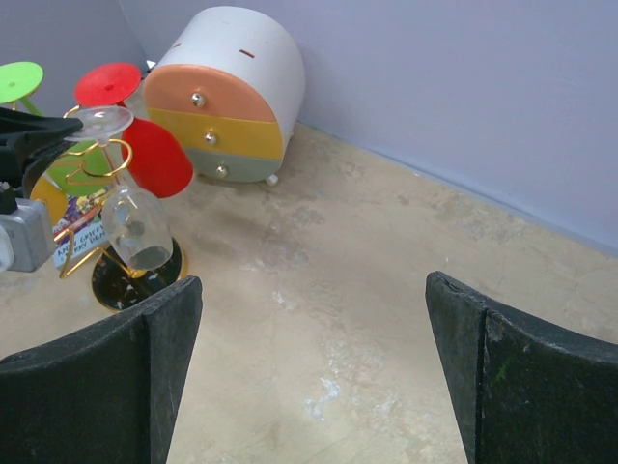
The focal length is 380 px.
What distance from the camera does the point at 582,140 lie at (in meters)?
0.54

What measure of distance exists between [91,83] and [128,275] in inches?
12.25

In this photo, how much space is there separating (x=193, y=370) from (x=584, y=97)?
0.67 metres

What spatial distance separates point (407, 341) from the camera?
0.57 metres

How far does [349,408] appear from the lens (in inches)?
20.58

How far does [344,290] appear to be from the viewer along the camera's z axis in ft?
2.01

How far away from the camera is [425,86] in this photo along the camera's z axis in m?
0.61

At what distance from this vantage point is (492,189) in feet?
2.27

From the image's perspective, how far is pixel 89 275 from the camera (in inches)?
25.48

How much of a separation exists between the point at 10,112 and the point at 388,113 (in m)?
0.56

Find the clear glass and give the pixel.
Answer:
(135, 227)

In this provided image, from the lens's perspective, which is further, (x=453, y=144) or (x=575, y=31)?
(x=453, y=144)

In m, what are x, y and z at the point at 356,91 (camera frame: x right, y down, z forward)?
(0.076, -0.268, 0.696)

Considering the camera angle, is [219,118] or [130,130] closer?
[130,130]

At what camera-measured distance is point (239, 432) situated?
1.684ft

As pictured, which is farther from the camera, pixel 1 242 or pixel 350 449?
pixel 350 449

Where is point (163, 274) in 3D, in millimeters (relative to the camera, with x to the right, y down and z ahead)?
(-249, 61, 620)

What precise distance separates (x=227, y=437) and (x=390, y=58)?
0.62 meters
